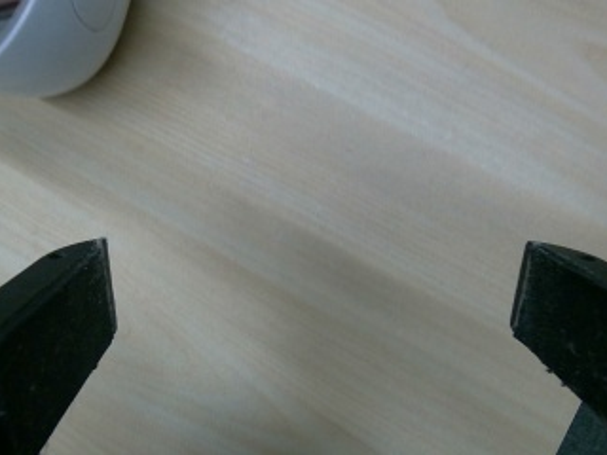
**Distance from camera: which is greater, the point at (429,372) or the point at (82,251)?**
point at (429,372)

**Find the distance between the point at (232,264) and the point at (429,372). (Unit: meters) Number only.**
0.090

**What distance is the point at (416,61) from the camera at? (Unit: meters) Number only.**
0.177

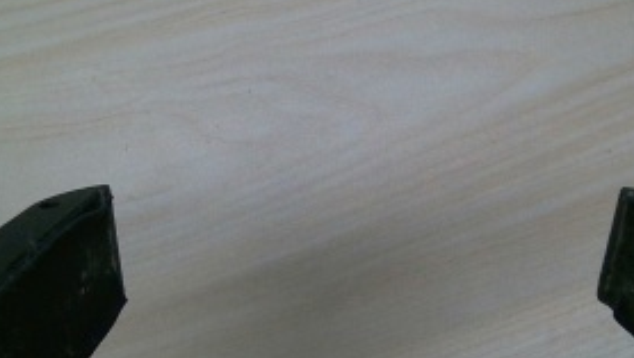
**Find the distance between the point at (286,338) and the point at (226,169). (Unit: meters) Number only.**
0.056

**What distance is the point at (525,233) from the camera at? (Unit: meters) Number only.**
0.155

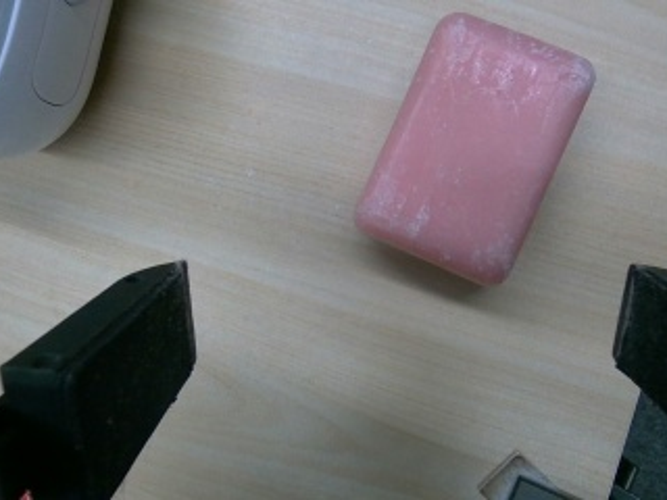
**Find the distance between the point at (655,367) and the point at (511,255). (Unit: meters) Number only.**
0.059

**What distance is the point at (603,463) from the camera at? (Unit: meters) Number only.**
0.154

